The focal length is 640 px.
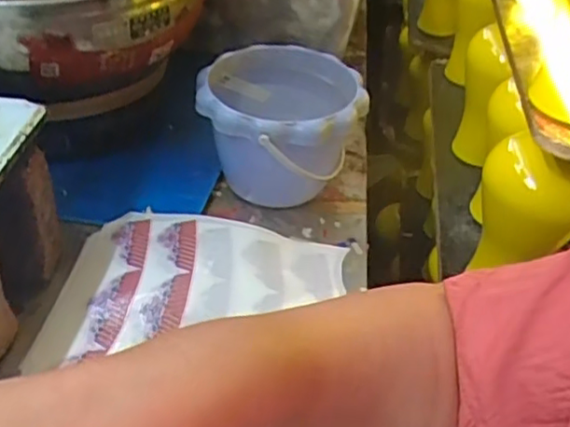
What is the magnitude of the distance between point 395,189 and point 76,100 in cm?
77.7

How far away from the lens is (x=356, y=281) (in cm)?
58.0

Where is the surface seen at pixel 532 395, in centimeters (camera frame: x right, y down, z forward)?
(10.7, 7.9, 27.9)

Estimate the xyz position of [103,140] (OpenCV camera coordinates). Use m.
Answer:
(-0.184, -0.074, 0.638)

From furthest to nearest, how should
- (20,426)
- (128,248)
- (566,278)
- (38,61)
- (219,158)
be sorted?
(219,158), (128,248), (38,61), (566,278), (20,426)

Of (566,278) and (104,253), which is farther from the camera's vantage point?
(104,253)

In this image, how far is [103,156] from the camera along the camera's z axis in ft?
2.115

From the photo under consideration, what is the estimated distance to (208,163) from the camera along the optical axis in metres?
0.641

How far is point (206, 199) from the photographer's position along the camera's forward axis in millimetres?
629

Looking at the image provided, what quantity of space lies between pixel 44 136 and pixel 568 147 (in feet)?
1.520

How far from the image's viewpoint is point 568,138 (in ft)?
1.580

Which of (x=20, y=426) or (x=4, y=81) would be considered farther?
(x=4, y=81)

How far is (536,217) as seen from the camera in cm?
56.6

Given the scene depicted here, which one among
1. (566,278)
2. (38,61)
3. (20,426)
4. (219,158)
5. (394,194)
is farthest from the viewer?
(394,194)

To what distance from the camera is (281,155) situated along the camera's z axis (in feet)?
1.794

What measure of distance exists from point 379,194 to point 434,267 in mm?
312

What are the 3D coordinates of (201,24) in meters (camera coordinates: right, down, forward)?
(-0.113, -0.257, 0.861)

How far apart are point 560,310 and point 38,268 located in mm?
398

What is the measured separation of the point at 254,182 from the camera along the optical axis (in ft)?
2.042

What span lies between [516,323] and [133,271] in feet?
1.166

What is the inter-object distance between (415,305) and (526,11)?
1.517 feet

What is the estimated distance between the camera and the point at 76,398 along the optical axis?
16.9 centimetres
